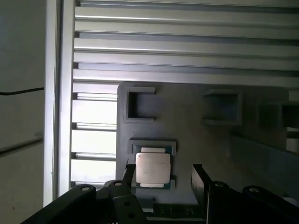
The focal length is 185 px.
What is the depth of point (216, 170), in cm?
23.6
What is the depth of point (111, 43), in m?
0.24
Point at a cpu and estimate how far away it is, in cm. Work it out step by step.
Location: (153, 168)
Edge pixels: (152, 188), (153, 146)
Apparent size = √((153 - 152)² + (188 - 146)²) = 42 px
Physical size ≈ 5.2 cm
Depth = focal length × physical size / apparent size = 185 × 5.2 / 42 = 22.9 cm
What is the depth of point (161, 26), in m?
0.24
